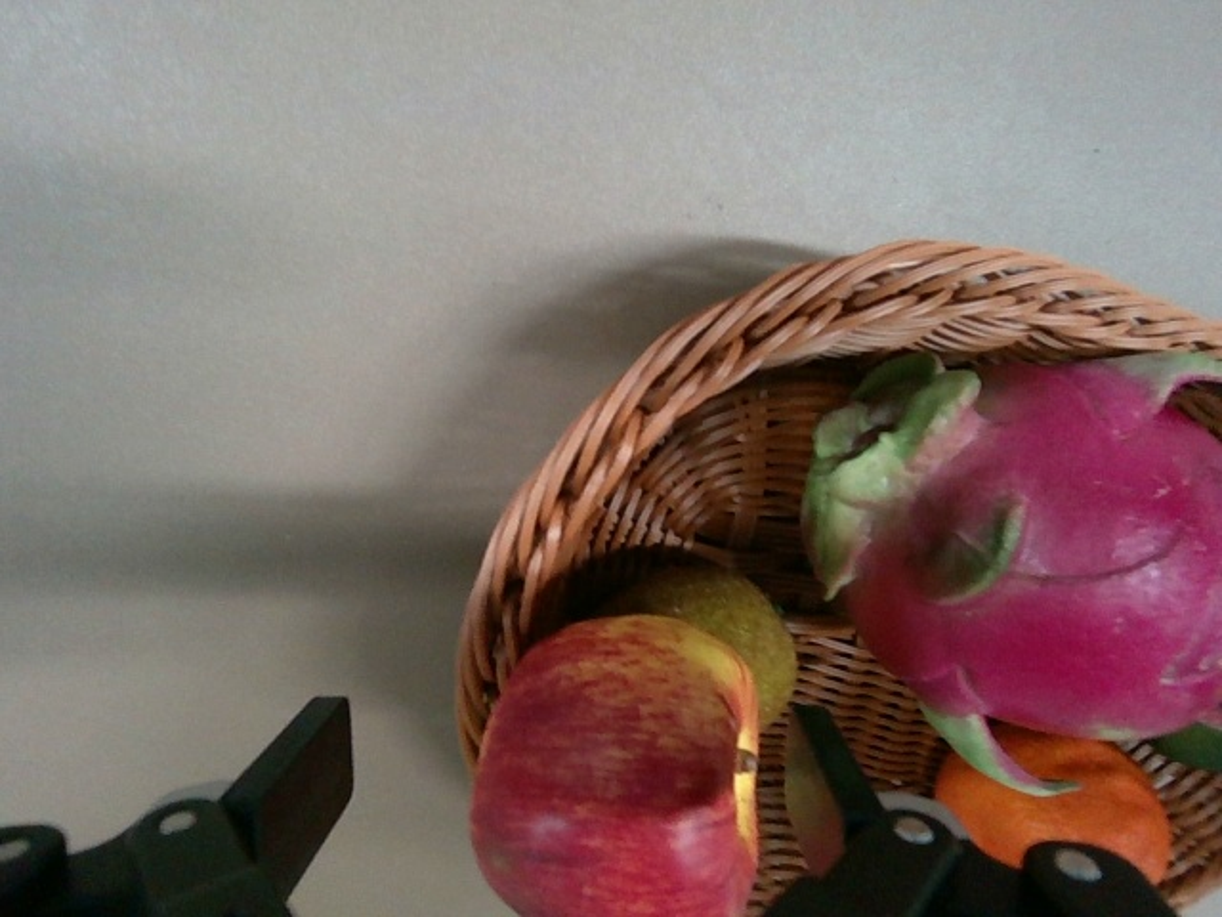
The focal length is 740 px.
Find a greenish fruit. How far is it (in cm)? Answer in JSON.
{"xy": [736, 612], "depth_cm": 21.0}
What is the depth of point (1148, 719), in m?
0.176
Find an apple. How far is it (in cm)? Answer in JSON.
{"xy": [611, 786], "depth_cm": 14.2}
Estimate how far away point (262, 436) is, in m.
0.222
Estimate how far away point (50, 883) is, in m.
0.096
